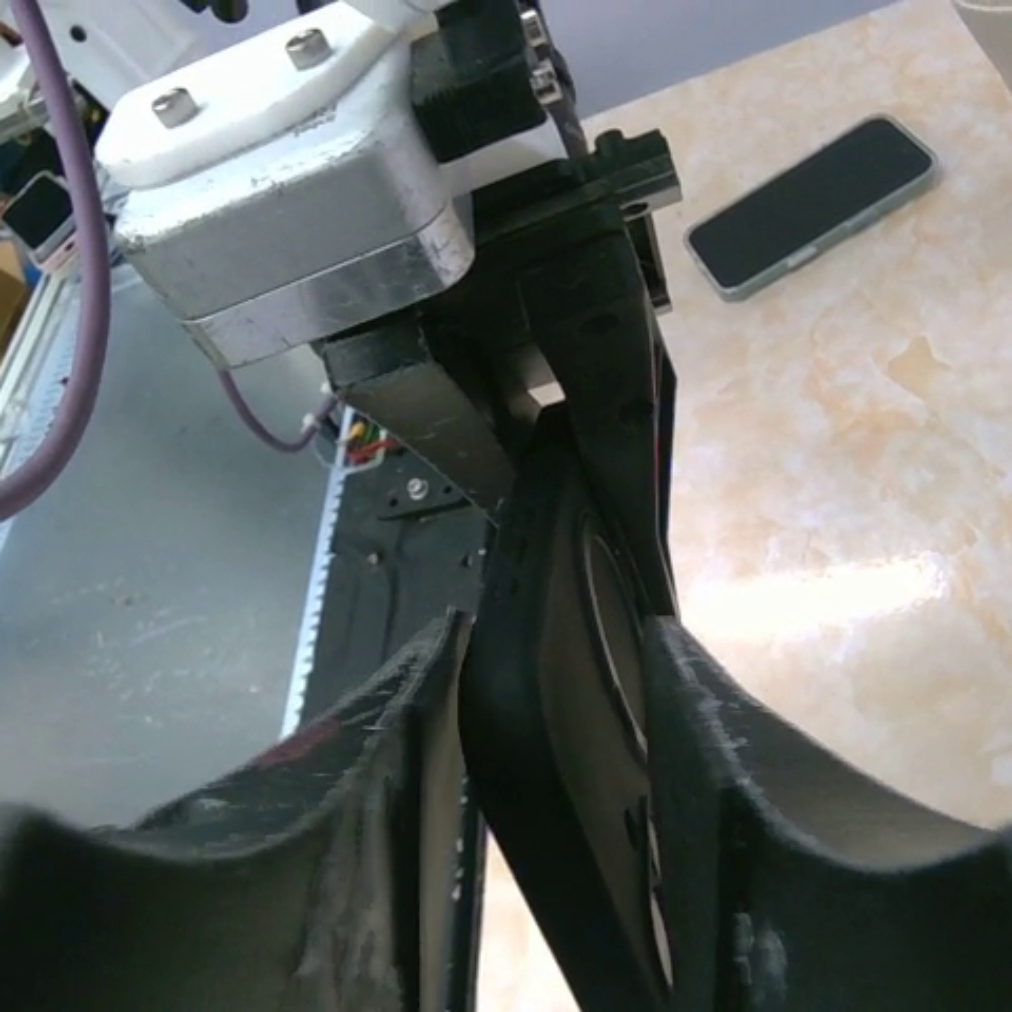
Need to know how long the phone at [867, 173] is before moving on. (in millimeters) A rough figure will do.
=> 150mm
